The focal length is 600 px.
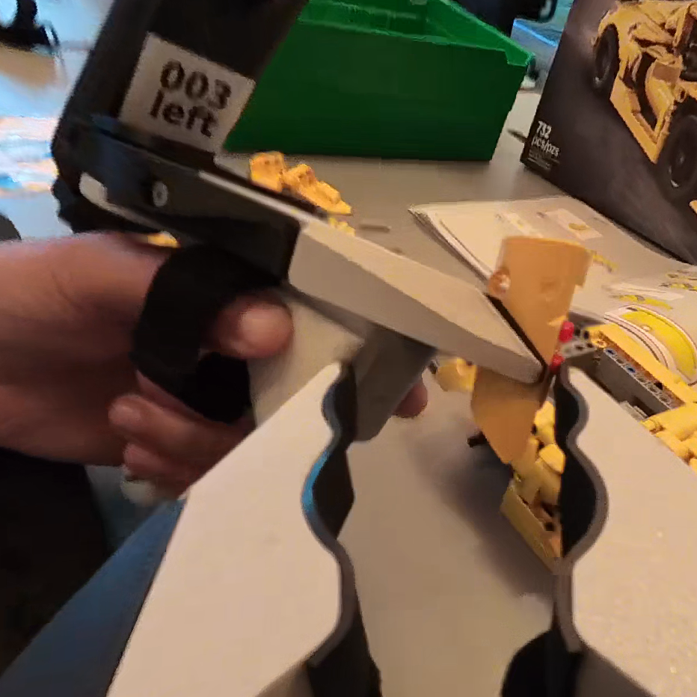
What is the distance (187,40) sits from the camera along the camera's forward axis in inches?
8.57

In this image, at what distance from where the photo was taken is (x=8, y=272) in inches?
7.84

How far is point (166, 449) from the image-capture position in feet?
0.661

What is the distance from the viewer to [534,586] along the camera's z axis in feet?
0.756

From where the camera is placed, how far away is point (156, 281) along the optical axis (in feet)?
0.538

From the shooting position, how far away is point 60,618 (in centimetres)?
7.8

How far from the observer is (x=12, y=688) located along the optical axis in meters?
0.070

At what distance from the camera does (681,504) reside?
3.16 inches

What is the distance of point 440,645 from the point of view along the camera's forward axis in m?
0.207
